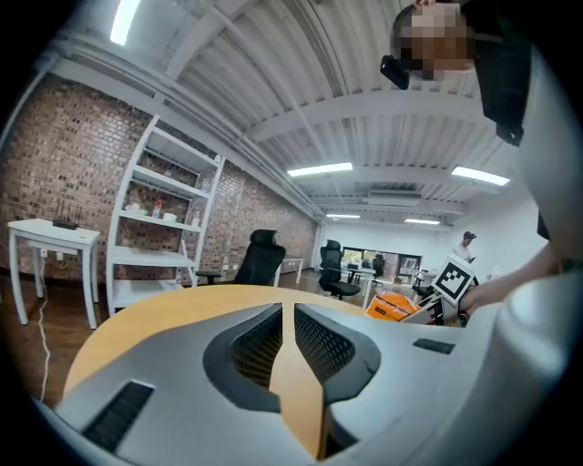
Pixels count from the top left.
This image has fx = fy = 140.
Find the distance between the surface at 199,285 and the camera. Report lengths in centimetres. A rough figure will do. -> The camera is 202 cm from the surface at 199,285.
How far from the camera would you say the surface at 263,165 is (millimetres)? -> 2620 mm, roughly.
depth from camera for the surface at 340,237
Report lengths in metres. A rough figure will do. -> 5.54 m, roughly.
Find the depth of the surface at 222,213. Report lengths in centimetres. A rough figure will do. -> 232 cm.
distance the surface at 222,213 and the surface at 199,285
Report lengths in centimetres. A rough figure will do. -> About 134 cm apart.
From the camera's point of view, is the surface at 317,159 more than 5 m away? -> nope
